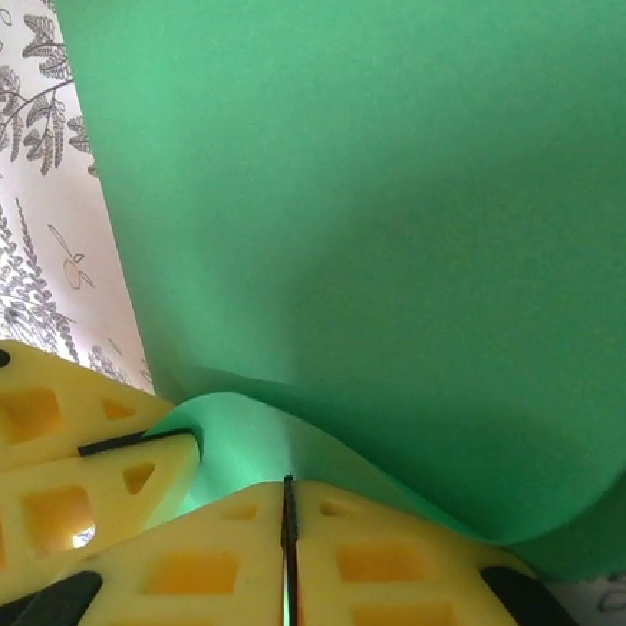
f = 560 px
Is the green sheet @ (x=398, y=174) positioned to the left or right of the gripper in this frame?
right

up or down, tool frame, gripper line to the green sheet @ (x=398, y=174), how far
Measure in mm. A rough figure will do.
up by 58 mm

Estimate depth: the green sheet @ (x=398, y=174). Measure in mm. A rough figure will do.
59 mm

